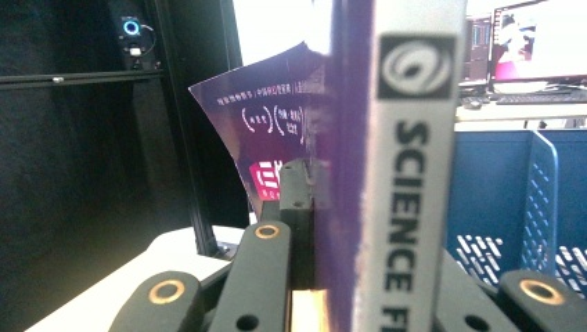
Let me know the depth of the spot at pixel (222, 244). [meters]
1.90 m
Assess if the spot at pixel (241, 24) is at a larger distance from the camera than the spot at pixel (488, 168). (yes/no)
yes
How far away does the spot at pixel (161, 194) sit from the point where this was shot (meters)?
1.60 m
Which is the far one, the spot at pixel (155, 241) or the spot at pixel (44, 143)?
the spot at pixel (155, 241)
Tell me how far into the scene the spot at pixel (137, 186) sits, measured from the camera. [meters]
1.47 m
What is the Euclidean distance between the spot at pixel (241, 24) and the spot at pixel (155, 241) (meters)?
1.41 m
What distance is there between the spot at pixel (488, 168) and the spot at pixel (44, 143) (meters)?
1.37 m
